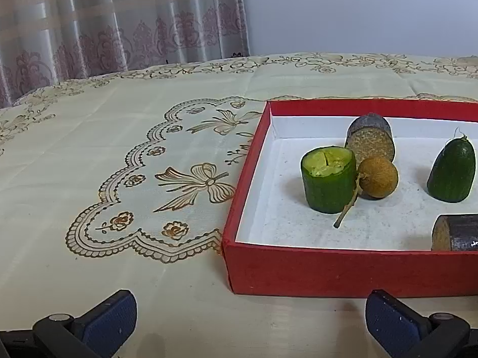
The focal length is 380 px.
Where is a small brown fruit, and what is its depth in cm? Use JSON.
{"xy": [380, 176], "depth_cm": 22.2}
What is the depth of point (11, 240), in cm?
23.6
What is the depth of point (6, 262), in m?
0.217
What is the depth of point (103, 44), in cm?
89.0
